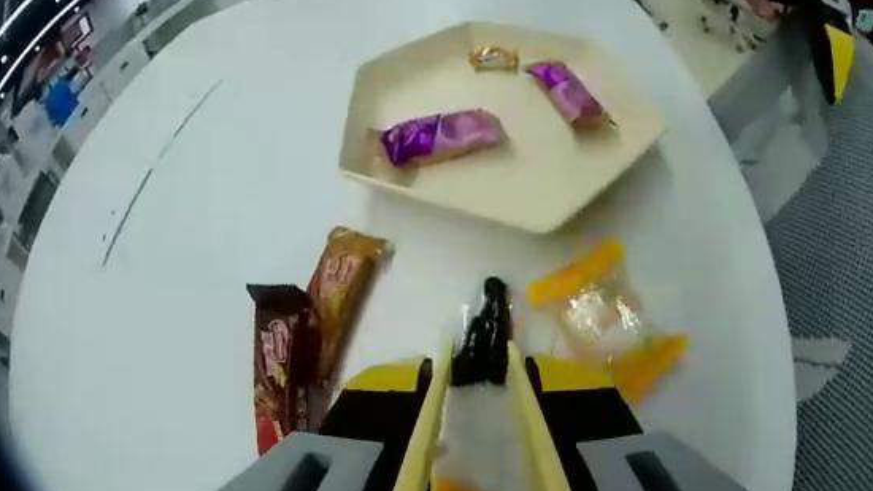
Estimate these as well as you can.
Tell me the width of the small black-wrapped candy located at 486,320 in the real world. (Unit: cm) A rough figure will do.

2 centimetres

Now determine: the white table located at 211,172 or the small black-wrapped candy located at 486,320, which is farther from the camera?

The white table

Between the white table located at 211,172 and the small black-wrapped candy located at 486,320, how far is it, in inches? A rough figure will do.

10 inches

